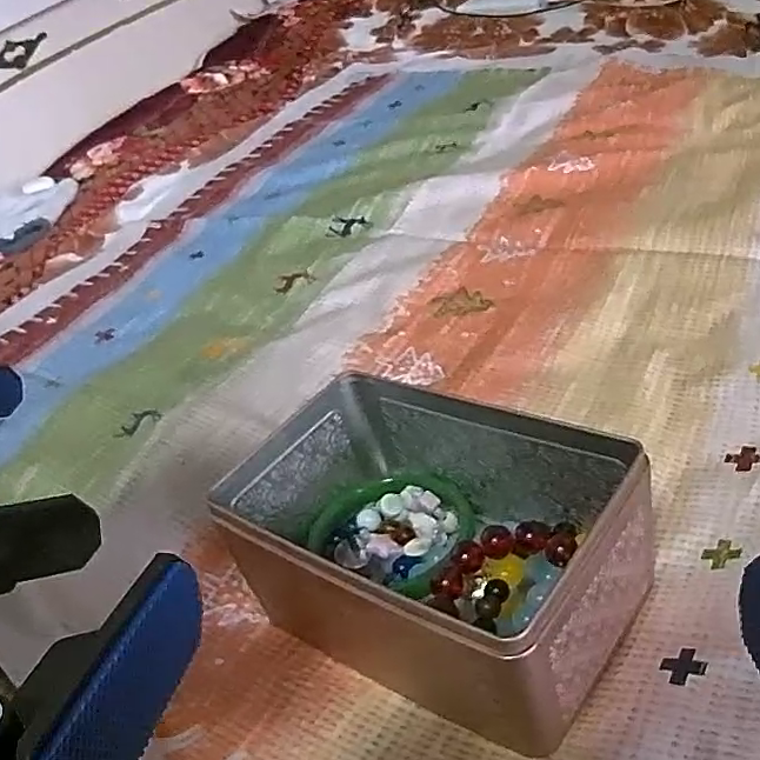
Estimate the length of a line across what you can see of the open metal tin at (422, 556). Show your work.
True size ≈ 11.3 cm
Endpoints: (360, 672), (502, 409)
Apparent size = √((502 − 360)² + (672 − 409)²) = 299 px
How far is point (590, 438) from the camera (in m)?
0.251
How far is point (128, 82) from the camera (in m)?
1.059
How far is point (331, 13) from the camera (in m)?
1.150
